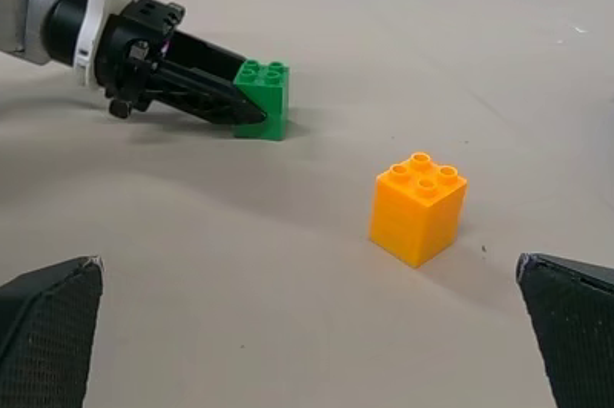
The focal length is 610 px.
If a scanner swept across the photo starting from its left edge, which would it reach first, the green cube at pixel (263, 83) or the orange cube at pixel (419, 195)?

The green cube

Leave the rightmost of the two items and take the other. Which one gets taken, the green cube at pixel (263, 83) or the orange cube at pixel (419, 195)?

The green cube

Which is safer from a crop that removes the bottom part of the photo, the orange cube at pixel (419, 195) or the green cube at pixel (263, 83)?

The green cube

